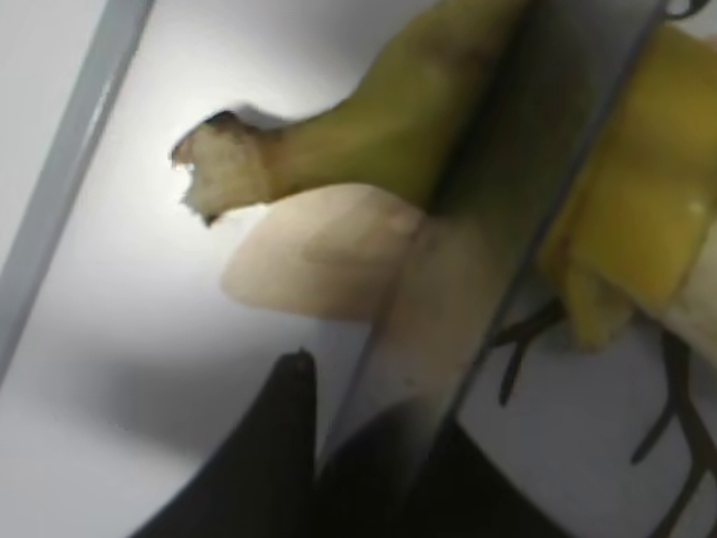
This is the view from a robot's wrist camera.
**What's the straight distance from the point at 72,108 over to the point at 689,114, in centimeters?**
8.8

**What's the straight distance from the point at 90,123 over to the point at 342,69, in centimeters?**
4.0

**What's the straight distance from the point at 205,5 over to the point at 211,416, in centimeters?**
6.7

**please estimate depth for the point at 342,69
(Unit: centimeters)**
11.1

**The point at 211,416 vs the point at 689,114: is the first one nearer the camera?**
no

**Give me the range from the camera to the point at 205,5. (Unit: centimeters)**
10.8

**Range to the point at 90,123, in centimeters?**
11.2

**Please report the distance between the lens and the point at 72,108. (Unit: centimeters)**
11.2

